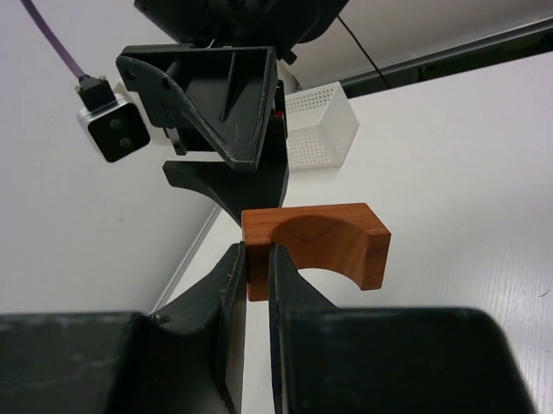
Q1. Tell me the distance from the viewpoint to the arch block at (318, 244). (Unit: inches)
A1. The depth is 6.4 inches.

Q2. What's the distance to the point at (84, 210) from the camera position? (Unit: inches)
A2. Approximately 24.8 inches.

Q3. Of the point at (431, 211) and the point at (296, 303), is the latter farther from the camera? Reply YES or NO.
A3. NO.

